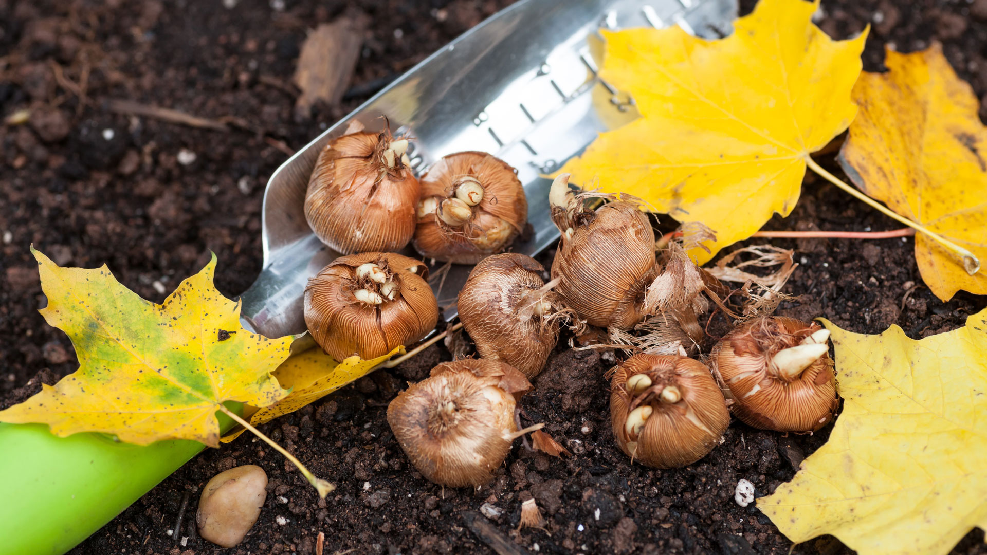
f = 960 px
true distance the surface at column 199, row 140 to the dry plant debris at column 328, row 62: 4.4 centimeters.
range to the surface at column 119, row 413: 19.9 centimeters.
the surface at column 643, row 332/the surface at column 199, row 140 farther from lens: The surface at column 199, row 140.
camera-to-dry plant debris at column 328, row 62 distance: 28.5 centimeters.
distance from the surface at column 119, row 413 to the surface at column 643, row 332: 11.7 centimeters.
